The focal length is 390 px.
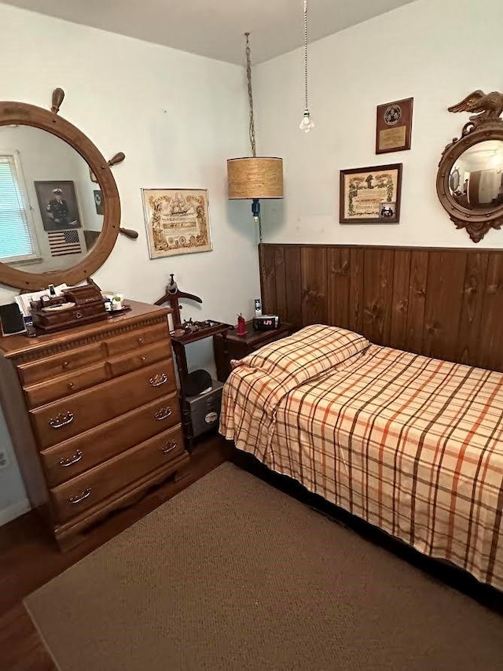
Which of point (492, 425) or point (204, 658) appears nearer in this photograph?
point (204, 658)

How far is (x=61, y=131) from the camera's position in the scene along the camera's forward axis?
1.96m

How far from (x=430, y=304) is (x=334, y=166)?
1.10 metres

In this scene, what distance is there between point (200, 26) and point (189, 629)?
2.86 meters

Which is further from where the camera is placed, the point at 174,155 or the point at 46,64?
the point at 174,155

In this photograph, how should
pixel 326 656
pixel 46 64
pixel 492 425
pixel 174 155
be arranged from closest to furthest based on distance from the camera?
pixel 326 656, pixel 492 425, pixel 46 64, pixel 174 155

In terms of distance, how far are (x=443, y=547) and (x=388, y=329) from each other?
1384mm

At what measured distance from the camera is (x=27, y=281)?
75.3 inches

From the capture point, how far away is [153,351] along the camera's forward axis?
6.54 ft

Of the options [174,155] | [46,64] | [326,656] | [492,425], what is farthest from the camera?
[174,155]

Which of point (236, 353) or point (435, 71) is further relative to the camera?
point (236, 353)

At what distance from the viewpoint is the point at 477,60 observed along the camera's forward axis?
1909mm

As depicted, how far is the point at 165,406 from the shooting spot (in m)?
2.09

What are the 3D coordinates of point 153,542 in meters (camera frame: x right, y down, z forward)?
(-0.46, 0.97, 1.83)

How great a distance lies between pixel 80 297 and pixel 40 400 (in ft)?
1.62

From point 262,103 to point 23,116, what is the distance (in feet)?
5.49

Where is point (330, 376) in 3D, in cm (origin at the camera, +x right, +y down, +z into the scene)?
(44, 23, 216)

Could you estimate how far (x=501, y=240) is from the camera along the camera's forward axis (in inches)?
79.4

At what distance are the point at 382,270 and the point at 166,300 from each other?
141cm

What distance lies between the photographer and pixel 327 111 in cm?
252

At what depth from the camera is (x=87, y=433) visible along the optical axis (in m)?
1.78

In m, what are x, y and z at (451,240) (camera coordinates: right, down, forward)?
(1.12, -0.53, 2.18)

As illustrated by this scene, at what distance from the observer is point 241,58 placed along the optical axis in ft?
8.65
